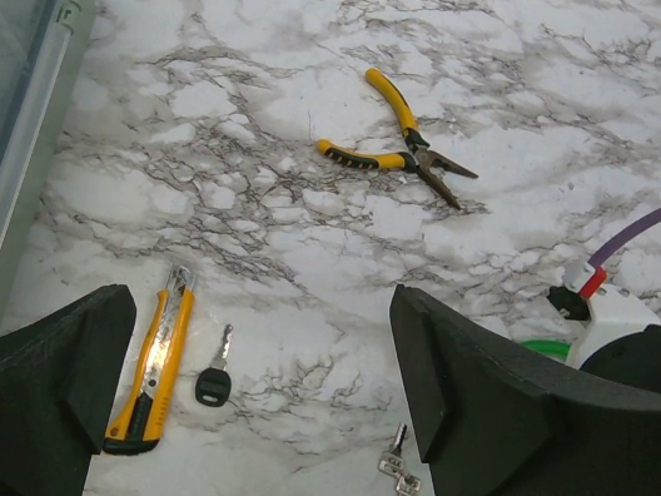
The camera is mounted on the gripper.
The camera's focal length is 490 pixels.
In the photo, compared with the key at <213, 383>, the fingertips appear higher.
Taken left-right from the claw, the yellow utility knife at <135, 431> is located 96 millimetres to the left.
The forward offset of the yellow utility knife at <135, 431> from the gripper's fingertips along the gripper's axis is 34 millimetres.
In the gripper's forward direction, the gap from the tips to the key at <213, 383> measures 73 millimetres.
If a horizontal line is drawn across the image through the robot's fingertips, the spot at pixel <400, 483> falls below it.
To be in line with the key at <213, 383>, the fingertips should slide 47 millimetres to the left.
